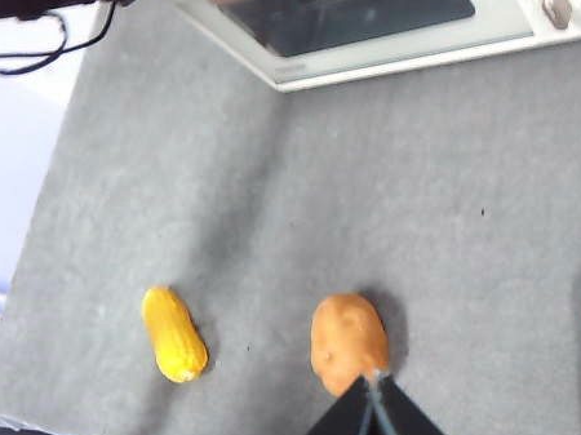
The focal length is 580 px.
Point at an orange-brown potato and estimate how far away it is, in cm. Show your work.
Location: (349, 340)
Edge pixels: (311, 358), (381, 321)
Apparent size = √((381 − 311)² + (358 − 321)²) = 79 px
Actual size ≈ 6.5 cm
Distance = focal length × actual size ÷ apparent size = 580 × 6.5 ÷ 79 = 47.7 cm
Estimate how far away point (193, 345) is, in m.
0.611
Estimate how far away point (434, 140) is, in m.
0.545
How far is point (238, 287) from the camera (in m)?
0.632
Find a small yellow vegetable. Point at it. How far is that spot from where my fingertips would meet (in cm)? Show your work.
Where the fingertips would meet: pixel (377, 389), depth ≈ 13.4 cm
Small yellow vegetable: pixel (180, 349), depth ≈ 60.3 cm
Ahead = object depth − fingertip depth = 60.3 − 13.4 = 46.9 cm
Right of the fingertips ≈ -20.5 cm
Down from the fingertips ≈ 4.9 cm
Total distance = √(ahead² + right² + down²) = √(46.9² + (-20.5)² + 4.9²) = 51.4 cm
